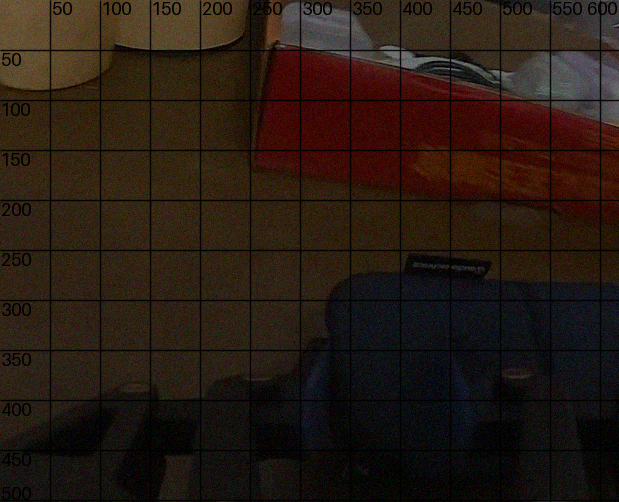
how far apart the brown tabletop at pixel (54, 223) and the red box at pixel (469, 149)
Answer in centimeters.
21.2
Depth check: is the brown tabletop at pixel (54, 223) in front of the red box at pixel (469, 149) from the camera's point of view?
Yes
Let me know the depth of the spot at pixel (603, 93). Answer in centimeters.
37.8
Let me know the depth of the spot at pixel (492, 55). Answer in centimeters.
47.7
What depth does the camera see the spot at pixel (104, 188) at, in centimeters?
26.3
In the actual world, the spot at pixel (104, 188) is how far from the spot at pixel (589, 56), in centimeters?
45.3
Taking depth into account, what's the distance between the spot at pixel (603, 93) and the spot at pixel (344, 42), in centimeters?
20.3
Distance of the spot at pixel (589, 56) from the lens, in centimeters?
47.4
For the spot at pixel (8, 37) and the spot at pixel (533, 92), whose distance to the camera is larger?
spot at pixel (533, 92)
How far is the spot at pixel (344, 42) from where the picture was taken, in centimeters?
37.5
